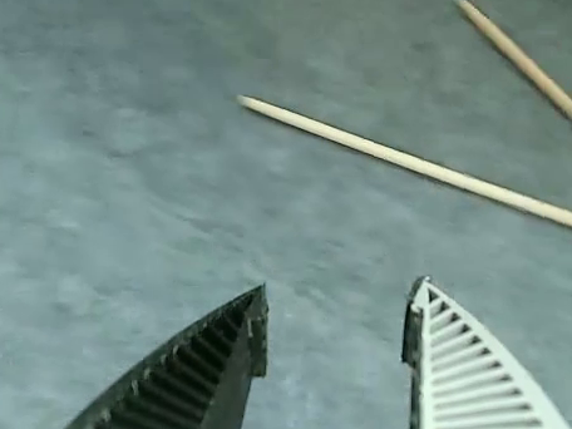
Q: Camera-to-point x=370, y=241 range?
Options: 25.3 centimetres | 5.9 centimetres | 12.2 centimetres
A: 25.3 centimetres
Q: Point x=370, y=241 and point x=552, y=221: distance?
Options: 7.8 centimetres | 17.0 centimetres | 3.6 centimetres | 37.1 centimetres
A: 7.8 centimetres
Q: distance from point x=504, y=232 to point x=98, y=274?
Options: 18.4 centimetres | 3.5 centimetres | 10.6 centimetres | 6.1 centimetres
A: 18.4 centimetres
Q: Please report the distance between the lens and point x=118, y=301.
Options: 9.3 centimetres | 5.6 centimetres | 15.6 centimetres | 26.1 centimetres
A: 26.1 centimetres
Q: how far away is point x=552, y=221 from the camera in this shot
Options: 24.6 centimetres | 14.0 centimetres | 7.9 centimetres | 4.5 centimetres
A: 24.6 centimetres
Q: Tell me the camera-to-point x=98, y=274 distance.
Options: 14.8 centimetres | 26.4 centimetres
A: 26.4 centimetres
